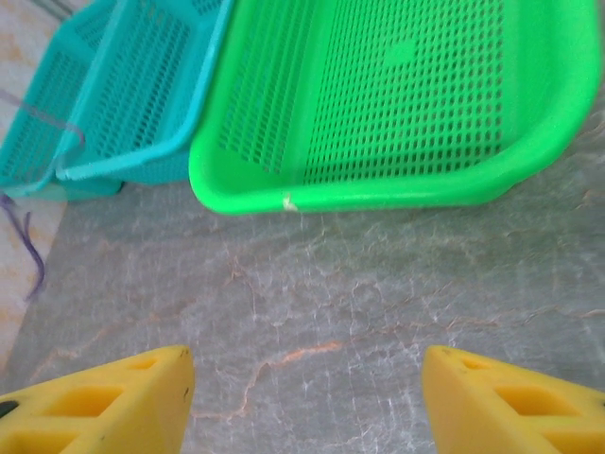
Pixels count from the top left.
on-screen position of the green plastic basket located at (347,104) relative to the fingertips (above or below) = Above.
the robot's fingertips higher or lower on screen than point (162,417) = Higher.
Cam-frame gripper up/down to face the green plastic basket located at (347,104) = Up.
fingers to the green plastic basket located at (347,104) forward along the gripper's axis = 293 mm.
